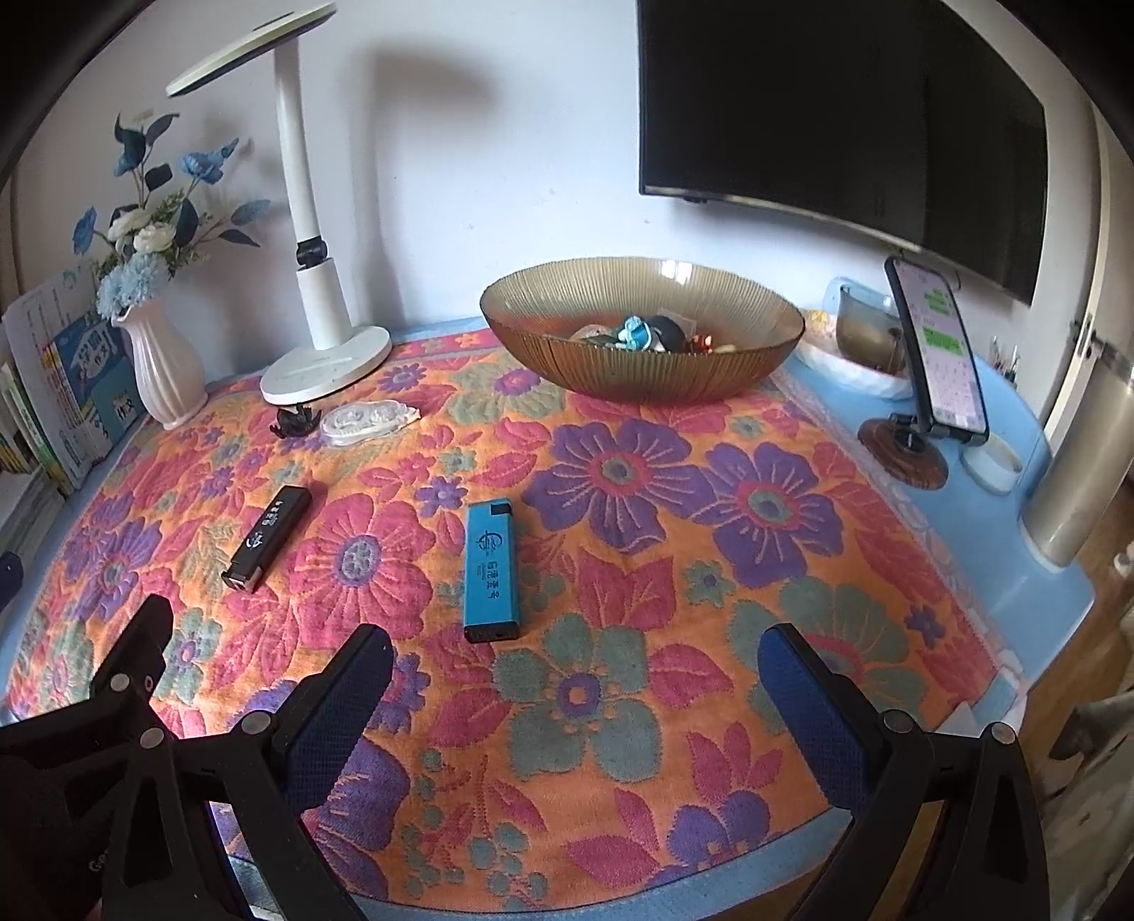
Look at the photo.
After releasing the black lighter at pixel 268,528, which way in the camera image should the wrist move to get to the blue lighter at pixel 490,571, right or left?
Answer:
right
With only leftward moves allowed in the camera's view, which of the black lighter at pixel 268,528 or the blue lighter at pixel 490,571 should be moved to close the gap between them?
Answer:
the blue lighter
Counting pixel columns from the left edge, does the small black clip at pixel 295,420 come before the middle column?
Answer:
yes
